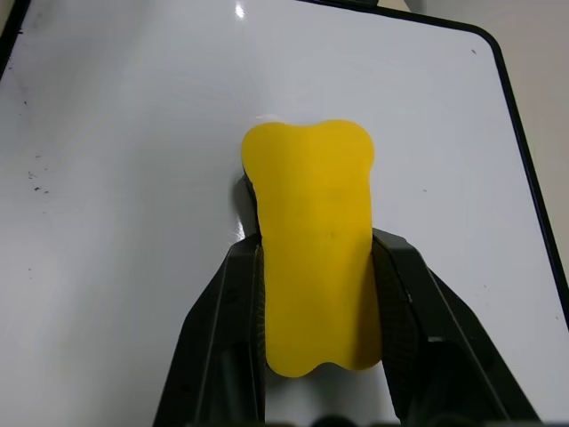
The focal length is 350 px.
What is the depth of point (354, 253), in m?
0.088
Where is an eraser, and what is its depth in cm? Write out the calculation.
Pixel: (314, 240)
Endpoints: (307, 125), (314, 367)
Span in pixels = sqrt((314 - 307)^2 + (367 - 125)^2) = 242 px
Physical span ≈ 6.2 cm
Depth = focal length * physical span / span in pixels = 350 * 6.2 / 242 = 9.0 cm
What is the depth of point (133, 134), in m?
0.111
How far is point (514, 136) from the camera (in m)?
0.141
